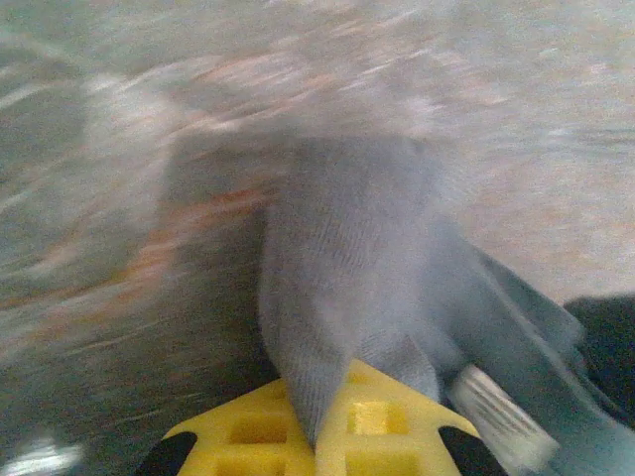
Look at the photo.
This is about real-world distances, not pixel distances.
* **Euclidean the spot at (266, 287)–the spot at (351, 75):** 5.8 cm
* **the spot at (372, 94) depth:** 10.5 cm
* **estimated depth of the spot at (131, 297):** 7.9 cm
